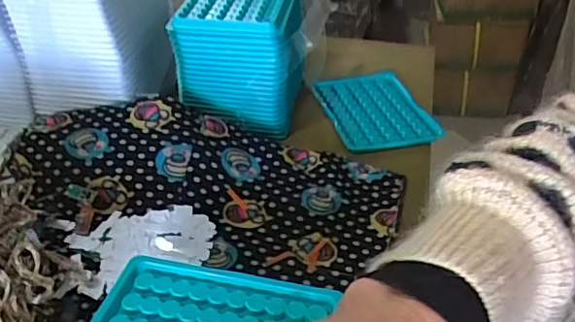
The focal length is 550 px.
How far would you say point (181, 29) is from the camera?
44.2 cm

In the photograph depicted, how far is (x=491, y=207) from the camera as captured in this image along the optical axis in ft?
0.853

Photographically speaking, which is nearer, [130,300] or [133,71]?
[130,300]

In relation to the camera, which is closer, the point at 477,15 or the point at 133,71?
the point at 133,71

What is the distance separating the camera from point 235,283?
323mm

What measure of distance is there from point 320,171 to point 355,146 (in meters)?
0.060

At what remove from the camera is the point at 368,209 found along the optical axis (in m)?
0.414

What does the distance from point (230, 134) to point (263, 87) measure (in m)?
0.050

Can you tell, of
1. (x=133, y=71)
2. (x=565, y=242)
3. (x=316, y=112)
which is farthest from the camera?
(x=316, y=112)

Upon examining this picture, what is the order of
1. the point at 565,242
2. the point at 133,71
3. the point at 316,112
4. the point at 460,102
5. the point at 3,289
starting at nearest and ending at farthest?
the point at 565,242
the point at 3,289
the point at 133,71
the point at 316,112
the point at 460,102

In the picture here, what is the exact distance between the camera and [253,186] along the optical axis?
42.6 centimetres

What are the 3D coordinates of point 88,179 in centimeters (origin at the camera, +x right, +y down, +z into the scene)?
(-14.7, 1.4, 40.8)

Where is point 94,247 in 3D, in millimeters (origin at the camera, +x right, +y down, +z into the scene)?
(-133, 60, 379)

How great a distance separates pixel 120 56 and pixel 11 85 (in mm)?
110

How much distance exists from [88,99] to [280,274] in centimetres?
24.2

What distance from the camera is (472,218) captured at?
256mm

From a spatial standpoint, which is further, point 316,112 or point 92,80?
point 316,112

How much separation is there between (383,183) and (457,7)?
142.1 cm

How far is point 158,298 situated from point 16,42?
27.0 cm

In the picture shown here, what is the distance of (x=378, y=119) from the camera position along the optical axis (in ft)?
1.730

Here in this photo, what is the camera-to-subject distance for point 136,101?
1.527 ft

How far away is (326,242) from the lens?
0.383m

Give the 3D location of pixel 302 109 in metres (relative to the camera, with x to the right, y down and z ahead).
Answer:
(0.015, -0.051, 0.543)
